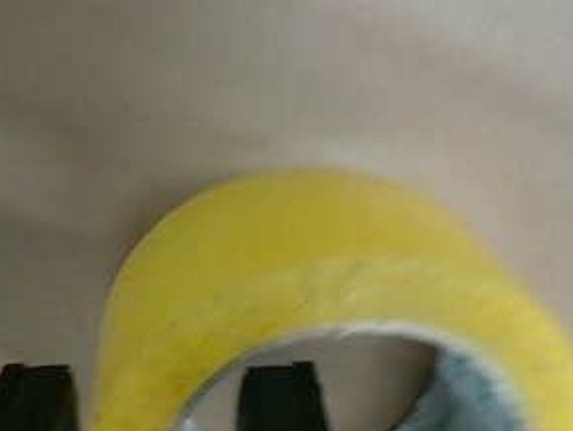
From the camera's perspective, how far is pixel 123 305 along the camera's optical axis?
180mm

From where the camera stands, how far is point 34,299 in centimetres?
19.8

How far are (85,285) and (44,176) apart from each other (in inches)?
1.26

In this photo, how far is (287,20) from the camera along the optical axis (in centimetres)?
18.0

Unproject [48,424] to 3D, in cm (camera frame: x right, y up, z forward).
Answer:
(-3.6, -3.1, 11.6)

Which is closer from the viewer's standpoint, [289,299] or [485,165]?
[289,299]

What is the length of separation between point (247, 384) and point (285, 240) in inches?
1.59

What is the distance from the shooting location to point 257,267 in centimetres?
15.7

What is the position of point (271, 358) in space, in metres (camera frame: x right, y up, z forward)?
(-0.005, -0.039, 0.217)

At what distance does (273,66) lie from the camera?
0.184 meters

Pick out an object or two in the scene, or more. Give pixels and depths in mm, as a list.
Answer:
- tape (358, 246): 162 mm

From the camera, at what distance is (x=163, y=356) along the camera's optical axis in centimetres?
15.6

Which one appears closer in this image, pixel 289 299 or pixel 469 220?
pixel 289 299

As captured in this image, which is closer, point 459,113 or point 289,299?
point 289,299

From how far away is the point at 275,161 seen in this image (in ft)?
0.638

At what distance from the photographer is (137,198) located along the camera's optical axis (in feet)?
0.629

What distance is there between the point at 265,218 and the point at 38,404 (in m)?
0.069

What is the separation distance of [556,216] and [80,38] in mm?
134
